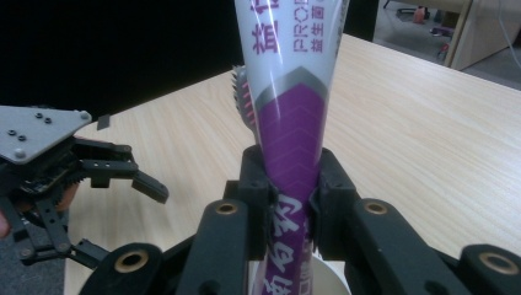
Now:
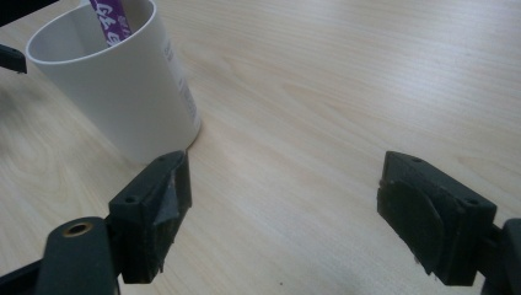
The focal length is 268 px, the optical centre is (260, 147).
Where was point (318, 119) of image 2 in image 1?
out of view
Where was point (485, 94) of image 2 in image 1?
out of view
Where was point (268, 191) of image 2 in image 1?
out of view
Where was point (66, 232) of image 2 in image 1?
on the gripper
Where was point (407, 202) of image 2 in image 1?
on the gripper
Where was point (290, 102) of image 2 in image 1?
out of view
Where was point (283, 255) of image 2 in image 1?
out of view
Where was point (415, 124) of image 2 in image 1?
out of view
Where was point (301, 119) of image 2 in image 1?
out of view
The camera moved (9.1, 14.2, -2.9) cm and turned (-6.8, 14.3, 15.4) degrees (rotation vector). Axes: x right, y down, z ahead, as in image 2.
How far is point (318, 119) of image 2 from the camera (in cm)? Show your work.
Match in image 1: out of view, so can't triangulate
Depth by eye ≈ 21.8 cm
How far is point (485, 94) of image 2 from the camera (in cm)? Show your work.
Match in image 1: out of view, so can't triangulate
Depth by eye ≈ 20.8 cm
